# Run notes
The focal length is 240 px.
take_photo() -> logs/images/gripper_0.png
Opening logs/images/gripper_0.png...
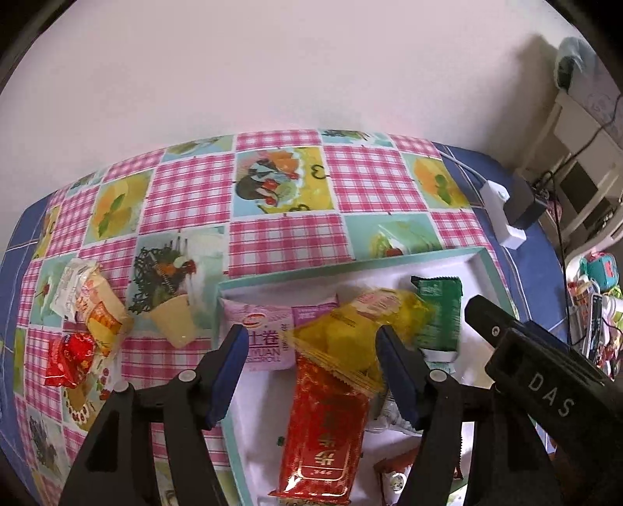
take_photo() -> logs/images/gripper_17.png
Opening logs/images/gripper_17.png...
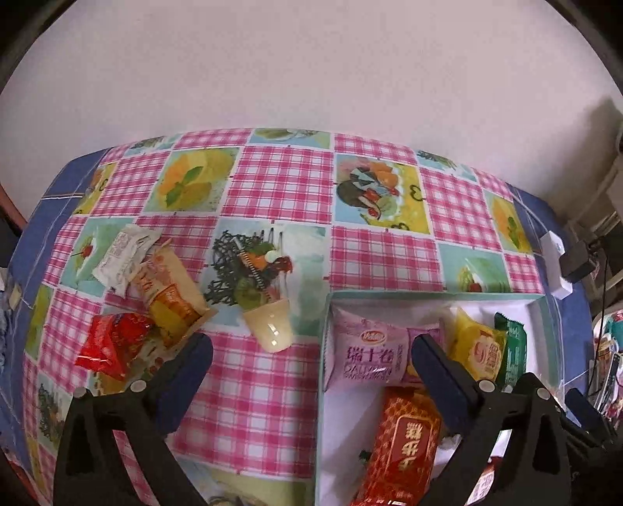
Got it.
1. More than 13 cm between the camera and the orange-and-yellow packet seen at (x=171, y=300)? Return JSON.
{"value": true}
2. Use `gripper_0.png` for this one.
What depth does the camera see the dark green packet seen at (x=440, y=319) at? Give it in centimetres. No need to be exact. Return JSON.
{"value_cm": 17}
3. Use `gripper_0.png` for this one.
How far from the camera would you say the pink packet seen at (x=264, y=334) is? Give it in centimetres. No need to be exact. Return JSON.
{"value_cm": 16}
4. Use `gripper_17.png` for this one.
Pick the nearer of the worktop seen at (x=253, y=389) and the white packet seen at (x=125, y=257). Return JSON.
{"value": "worktop"}
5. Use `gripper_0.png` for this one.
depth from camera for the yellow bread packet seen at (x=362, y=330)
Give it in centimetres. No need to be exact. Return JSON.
{"value_cm": 16}
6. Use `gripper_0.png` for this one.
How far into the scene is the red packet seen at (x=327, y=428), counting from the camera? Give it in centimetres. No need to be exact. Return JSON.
{"value_cm": 13}
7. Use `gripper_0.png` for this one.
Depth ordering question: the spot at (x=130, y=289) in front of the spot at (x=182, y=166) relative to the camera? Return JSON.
{"value": true}
